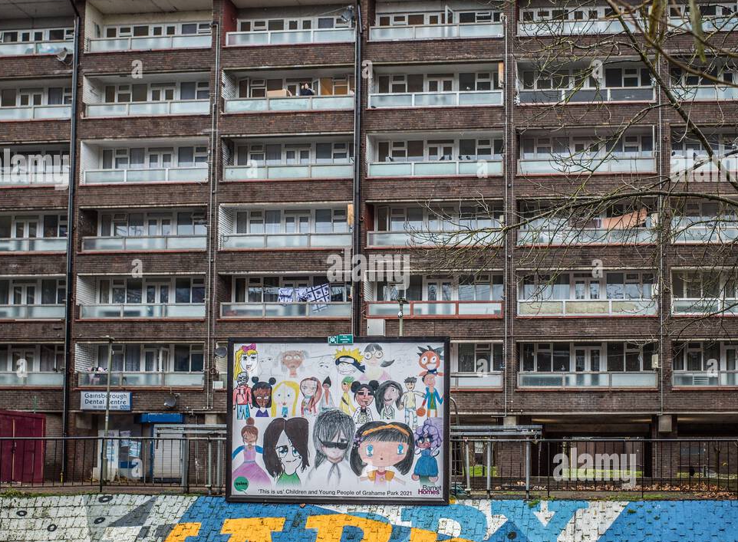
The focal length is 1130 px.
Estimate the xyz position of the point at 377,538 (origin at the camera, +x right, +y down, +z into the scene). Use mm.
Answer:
(135, 4481, 18748)

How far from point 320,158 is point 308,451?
3402 cm

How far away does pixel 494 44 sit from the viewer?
50645mm

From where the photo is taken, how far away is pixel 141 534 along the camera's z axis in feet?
64.6

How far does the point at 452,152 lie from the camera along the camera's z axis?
5191 cm

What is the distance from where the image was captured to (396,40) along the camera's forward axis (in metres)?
51.5

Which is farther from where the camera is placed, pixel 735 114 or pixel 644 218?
pixel 735 114

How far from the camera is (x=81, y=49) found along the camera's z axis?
5368cm

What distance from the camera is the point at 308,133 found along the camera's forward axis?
5140 centimetres

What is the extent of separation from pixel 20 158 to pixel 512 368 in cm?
2571

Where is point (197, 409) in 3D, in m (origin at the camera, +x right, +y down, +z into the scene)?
(-7.66, 6.20, 50.20)

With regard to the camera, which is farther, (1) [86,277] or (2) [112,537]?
(1) [86,277]

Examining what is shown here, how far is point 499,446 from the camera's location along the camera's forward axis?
2157cm

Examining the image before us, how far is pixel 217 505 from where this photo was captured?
65.6 ft

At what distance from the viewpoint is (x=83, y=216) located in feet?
173

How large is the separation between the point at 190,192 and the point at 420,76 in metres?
12.0

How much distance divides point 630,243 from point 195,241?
2002cm

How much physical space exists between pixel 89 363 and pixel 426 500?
35.8m

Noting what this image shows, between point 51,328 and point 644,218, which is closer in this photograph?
point 644,218

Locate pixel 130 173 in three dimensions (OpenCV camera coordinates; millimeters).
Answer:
(-11113, -4527, 52591)

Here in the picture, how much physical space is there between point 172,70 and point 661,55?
158 ft
